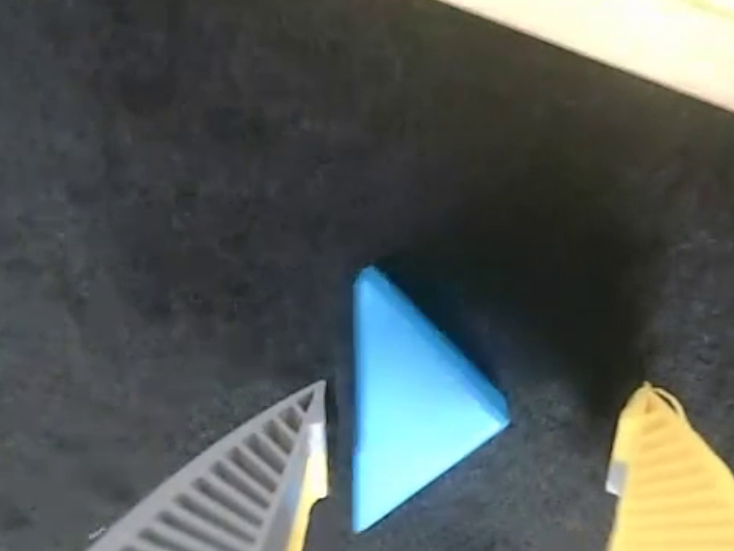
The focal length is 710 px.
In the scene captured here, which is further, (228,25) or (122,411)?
(122,411)

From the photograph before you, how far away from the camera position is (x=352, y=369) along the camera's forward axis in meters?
0.127

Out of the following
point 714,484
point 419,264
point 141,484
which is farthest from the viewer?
point 141,484

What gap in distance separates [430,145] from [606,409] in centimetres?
5.6

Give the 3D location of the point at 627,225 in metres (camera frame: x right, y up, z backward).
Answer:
(0.041, 0.008, -0.113)

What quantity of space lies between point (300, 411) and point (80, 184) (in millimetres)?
53

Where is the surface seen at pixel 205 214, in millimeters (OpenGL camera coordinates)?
(-27, 10, -120)

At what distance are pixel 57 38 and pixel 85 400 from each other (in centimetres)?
6.5

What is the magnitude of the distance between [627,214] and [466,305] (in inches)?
1.16

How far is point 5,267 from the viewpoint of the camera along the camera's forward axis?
5.02 inches

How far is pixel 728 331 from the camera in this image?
0.118 meters

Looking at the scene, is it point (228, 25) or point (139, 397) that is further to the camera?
point (139, 397)

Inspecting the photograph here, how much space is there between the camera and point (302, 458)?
4.26 inches

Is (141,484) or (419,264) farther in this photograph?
(141,484)

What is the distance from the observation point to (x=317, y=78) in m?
0.110

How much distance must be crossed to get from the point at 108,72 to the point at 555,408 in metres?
0.093

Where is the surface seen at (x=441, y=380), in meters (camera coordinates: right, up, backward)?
(0.012, -0.017, -0.116)

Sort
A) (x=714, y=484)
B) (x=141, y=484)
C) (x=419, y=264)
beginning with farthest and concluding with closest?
(x=141, y=484)
(x=419, y=264)
(x=714, y=484)

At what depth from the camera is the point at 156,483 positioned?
140 millimetres

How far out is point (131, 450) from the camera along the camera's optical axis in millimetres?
138

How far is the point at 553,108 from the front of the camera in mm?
108

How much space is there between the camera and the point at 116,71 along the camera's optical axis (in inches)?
4.46

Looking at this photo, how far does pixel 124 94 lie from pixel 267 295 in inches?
1.56
